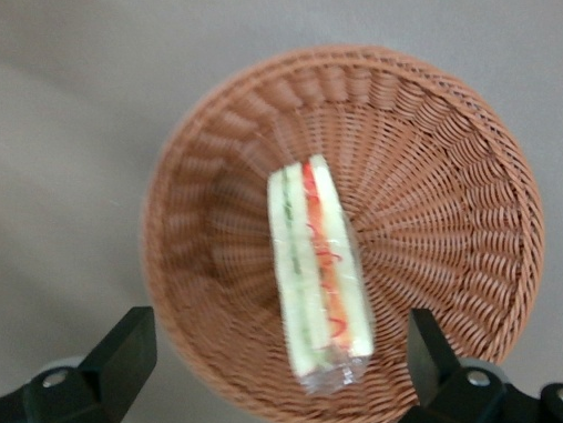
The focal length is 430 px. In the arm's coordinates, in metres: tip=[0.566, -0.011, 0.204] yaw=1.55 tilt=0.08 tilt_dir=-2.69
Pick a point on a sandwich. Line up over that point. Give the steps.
Sandwich: pixel (319, 265)
Spot straight below the gripper: (304, 238)
Error right in the picture ≈ 0.010 m
Error up in the picture ≈ -0.015 m
Picture right, in the arm's axes = (cos(yaw), sin(yaw)) = (cos(1.55), sin(1.55)) = (0.021, 1.000)
Picture up, in the arm's axes = (-sin(yaw), cos(yaw)) = (-1.000, 0.021)
Move = error right * picture right + error up * picture up = 0.010 * (0.021, 1.000) + (-0.015) * (-1.000, 0.021) = (0.015, 0.010) m
New position = tip + move = (0.566, -0.011) + (0.015, 0.010) = (0.581, -0.001) m
Length of the move = sqrt(0.015^2 + 0.010^2) = 0.018 m
Lined up before the move (within 0.02 m)? 0.018 < 0.02, so yes
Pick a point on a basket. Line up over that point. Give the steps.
Basket: pixel (447, 193)
Spot straight below the gripper: (304, 238)
Error right in the picture ≈ 0.112 m
Error up in the picture ≈ 0.021 m
Picture right, in the arm's axes = (cos(yaw), sin(yaw)) = (cos(1.55), sin(1.55)) = (0.021, 1.000)
Picture up, in the arm's axes = (-sin(yaw), cos(yaw)) = (-1.000, 0.021)
Move = error right * picture right + error up * picture up = 0.112 * (0.021, 1.000) + 0.021 * (-1.000, 0.021) = (-0.019, 0.112) m
New position = tip + move = (0.566, -0.011) + (-0.019, 0.112) = (0.547, 0.101) m
Length of the move = sqrt((-0.019)^2 + 0.112^2) = 0.114 m
Lined up before the move (within 0.02 m)? 0.114 >= 0.02, so no
